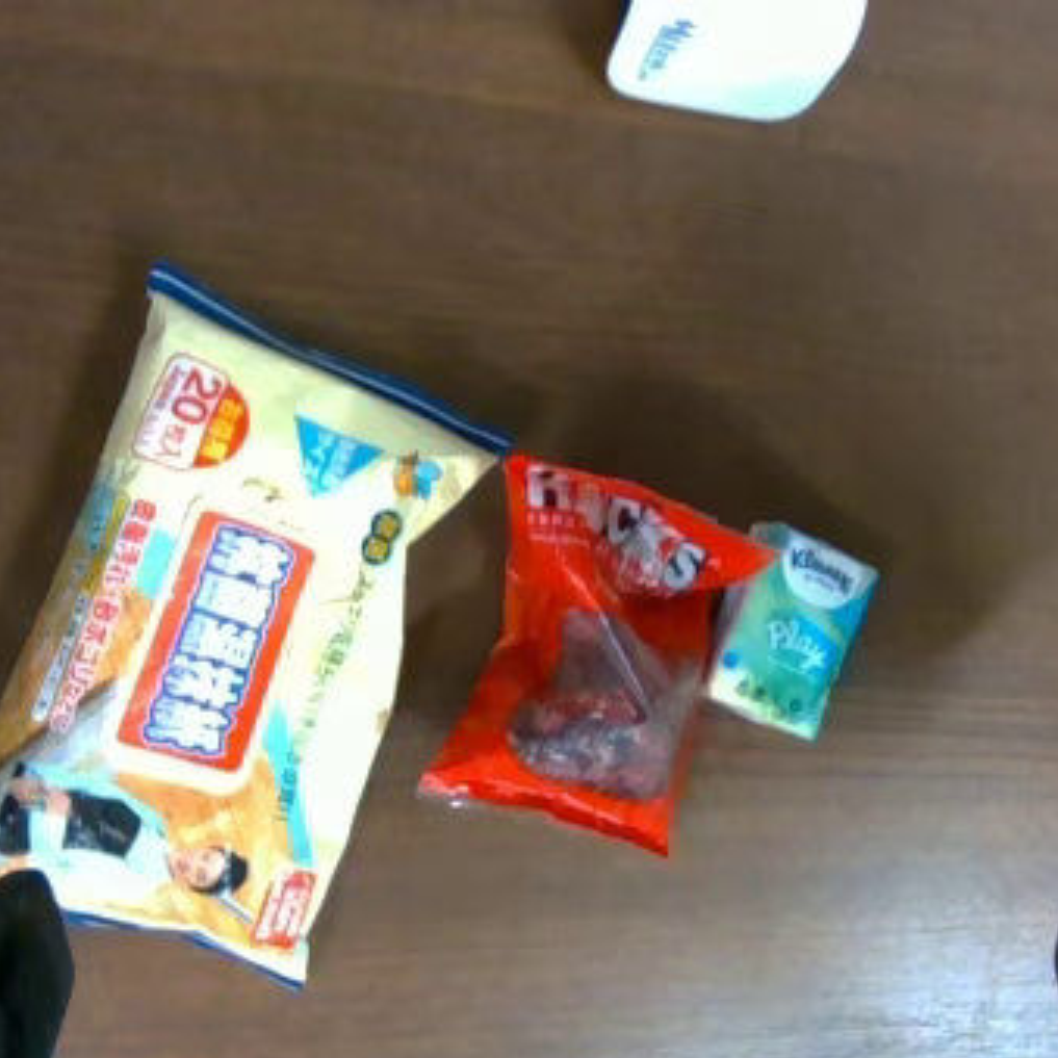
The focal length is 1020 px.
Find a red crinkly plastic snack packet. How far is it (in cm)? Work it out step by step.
Pixel: (563, 747)
Opposite edges: (558, 816), (646, 490)
Apparent size = sqrt((646 - 558)**2 + (816 - 490)**2) = 338 px
Real size ~ 12.3 cm
Distance = focal length * real size / apparent size = 1020 * 12.3 / 338 = 37.1 cm
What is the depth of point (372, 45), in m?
0.40
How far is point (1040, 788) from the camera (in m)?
0.47
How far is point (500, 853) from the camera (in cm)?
40.2
